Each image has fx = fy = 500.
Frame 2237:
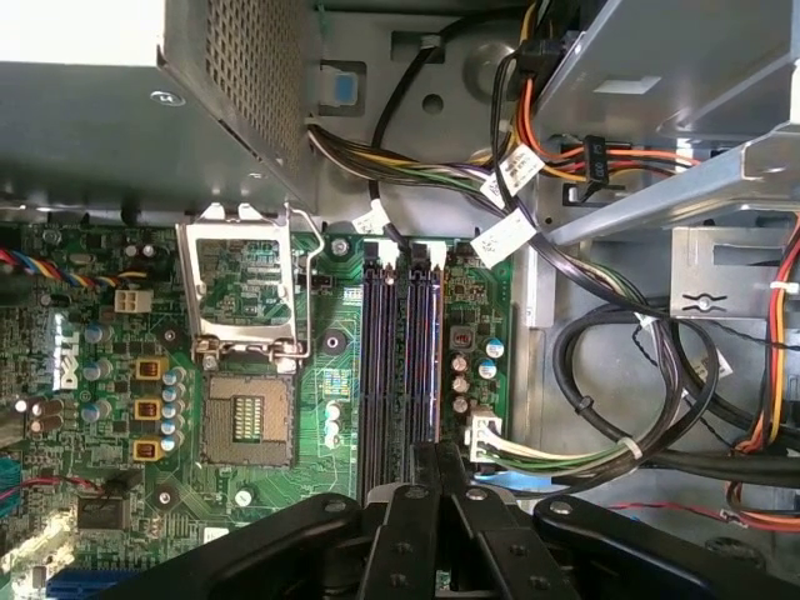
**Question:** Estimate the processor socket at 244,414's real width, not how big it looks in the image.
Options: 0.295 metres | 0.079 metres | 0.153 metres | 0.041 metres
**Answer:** 0.041 metres

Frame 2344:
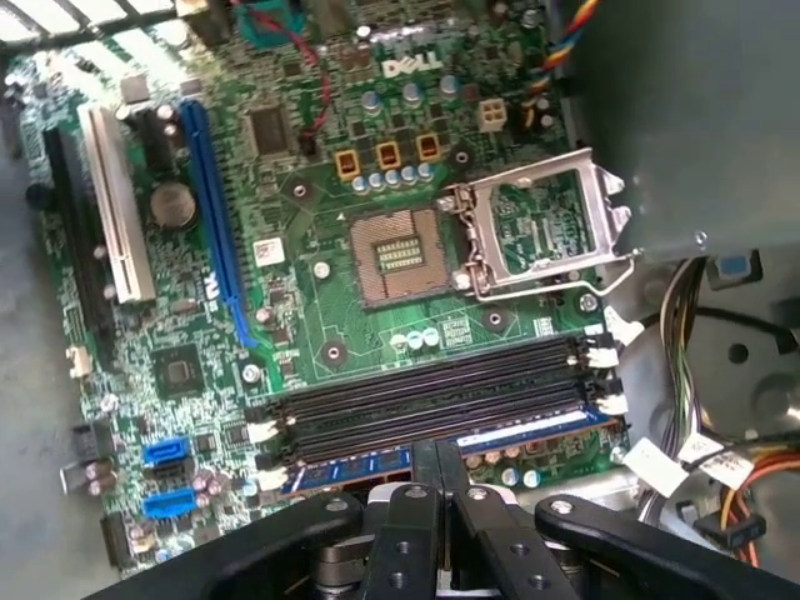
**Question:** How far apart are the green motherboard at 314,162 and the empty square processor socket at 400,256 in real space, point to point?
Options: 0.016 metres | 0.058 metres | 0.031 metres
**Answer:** 0.058 metres

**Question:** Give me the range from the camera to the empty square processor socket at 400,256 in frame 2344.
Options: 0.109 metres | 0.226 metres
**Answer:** 0.226 metres

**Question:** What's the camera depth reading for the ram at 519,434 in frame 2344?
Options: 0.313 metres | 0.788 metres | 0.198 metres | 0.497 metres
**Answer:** 0.198 metres

